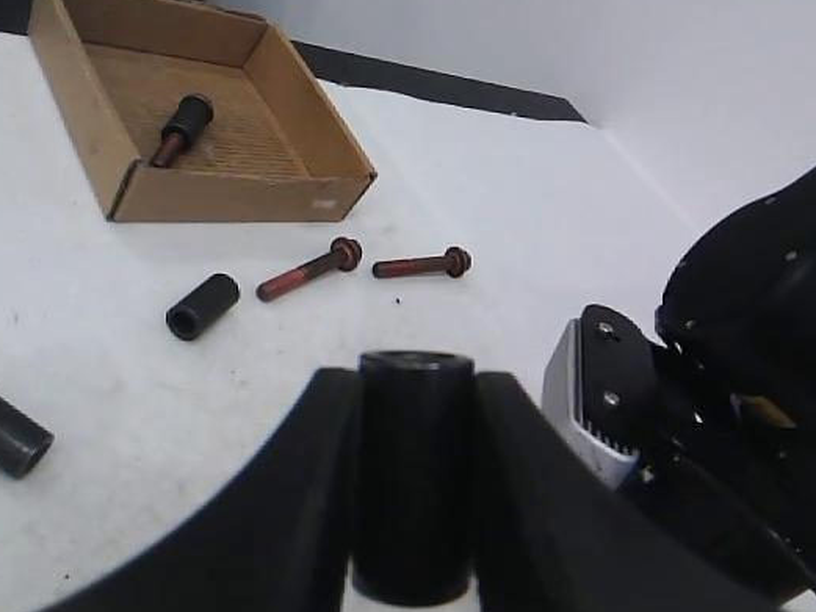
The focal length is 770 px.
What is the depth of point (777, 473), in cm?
23.8
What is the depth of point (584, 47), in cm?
90.6
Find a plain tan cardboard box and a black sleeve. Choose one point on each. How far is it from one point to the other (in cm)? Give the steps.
Plain tan cardboard box: at (240, 198), depth: about 40.7 cm
Black sleeve: at (412, 507), depth: about 10.6 cm
Gap in the image plane: about 10.2 cm
Depth gap = 40.7 - 10.6 = 30.1 cm
Total distance = sqrt(gap in the image plane^2 + depth gap^2) = sqrt(10.2^2 + 30.1^2) = 31.8 cm
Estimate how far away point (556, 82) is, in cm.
93.5
